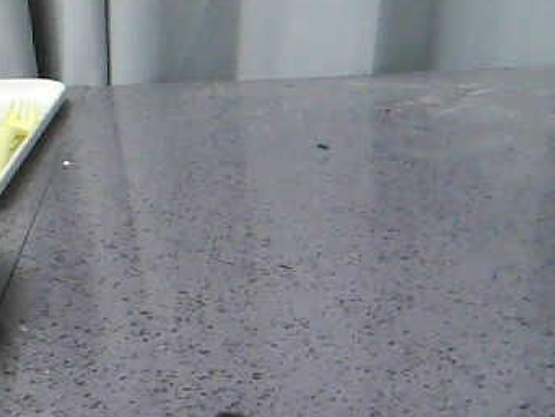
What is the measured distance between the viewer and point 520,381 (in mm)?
282

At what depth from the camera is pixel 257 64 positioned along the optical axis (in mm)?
725

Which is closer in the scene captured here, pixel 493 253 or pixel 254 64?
pixel 493 253

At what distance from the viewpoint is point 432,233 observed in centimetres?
39.7

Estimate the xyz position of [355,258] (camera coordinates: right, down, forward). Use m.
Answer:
(0.036, 0.023, 0.371)

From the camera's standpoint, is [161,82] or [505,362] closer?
[505,362]

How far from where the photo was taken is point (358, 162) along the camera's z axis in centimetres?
49.7

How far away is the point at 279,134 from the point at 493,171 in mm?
145

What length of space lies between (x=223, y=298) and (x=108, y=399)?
8.0 cm

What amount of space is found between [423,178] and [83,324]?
0.233 metres

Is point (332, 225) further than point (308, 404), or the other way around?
point (332, 225)

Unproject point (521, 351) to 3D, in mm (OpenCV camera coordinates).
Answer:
(88, 52, 301)

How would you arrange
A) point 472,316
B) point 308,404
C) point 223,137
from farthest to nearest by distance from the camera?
point 223,137, point 472,316, point 308,404

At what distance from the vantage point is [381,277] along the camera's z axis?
35.4cm

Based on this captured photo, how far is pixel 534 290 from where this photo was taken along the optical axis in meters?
0.344

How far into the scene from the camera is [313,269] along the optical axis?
0.360 meters

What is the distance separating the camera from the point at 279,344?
0.301 metres

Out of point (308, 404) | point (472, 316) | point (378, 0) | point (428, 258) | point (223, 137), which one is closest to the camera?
point (308, 404)

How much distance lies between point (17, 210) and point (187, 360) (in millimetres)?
180

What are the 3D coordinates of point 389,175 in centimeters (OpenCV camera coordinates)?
(6.5, -1.9, 47.6)

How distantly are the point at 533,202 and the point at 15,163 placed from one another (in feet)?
0.935

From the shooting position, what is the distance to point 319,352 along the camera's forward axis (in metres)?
0.296

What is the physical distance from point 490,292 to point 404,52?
1.411 ft
